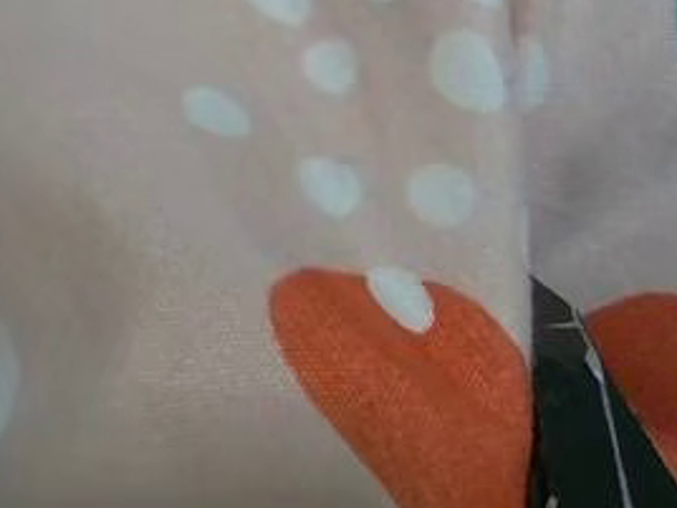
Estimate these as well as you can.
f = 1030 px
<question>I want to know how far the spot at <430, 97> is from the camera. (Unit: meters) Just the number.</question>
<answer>0.089</answer>
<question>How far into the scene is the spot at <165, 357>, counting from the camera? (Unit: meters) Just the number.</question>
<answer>0.075</answer>
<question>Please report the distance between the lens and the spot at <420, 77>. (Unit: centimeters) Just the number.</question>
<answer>9.0</answer>
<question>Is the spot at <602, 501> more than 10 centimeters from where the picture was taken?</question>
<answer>no</answer>
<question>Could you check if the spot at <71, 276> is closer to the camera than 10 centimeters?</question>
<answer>yes</answer>
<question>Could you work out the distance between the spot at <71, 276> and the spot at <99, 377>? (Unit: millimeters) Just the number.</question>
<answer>9</answer>
